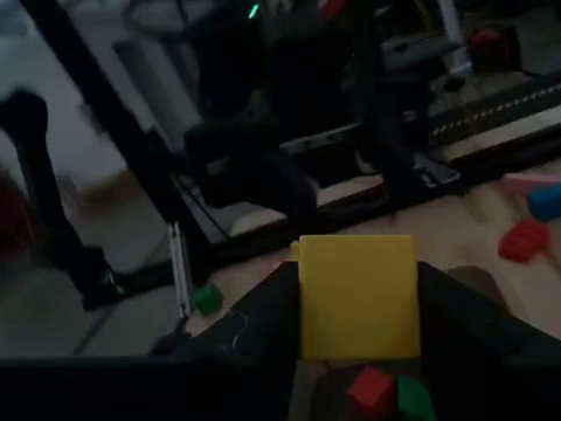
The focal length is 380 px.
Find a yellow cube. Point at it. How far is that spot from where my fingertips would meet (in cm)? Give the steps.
Where the fingertips would meet: at (356, 276), depth ≈ 10.9 cm
Yellow cube: at (359, 296), depth ≈ 9.1 cm
Ahead = object depth − fingertip depth = 9.1 − 10.9 = -1.8 cm
Right of the fingertips ≈ -0.1 cm
Down from the fingertips ≈ 0.2 cm
Straight-line distance = √(ahead² + right² + down²) = √((-1.8)² + (-0.1)² + 0.2²) = 1.8 cm
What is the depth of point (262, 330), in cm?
6.7
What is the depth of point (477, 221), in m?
0.492
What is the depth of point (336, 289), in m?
0.092
